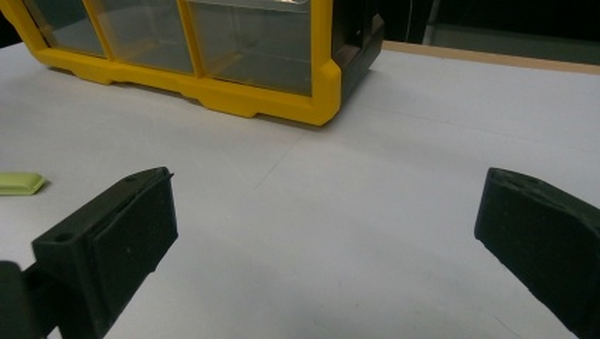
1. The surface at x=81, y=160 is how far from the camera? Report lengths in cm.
24.0
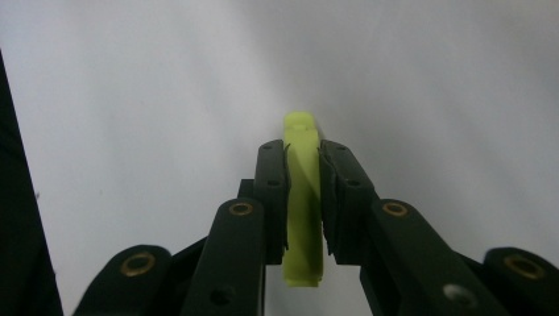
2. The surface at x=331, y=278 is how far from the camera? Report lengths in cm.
11.6
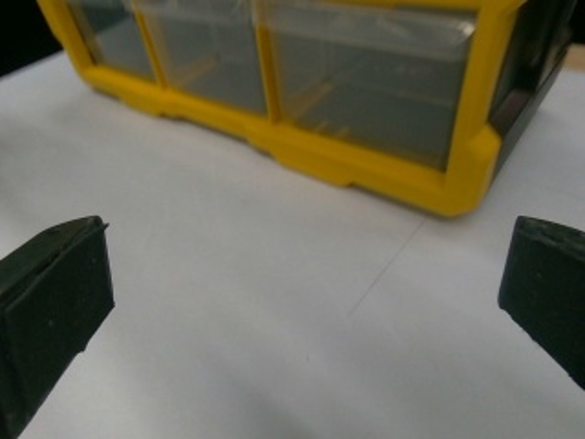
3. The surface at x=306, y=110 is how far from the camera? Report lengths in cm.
24.8
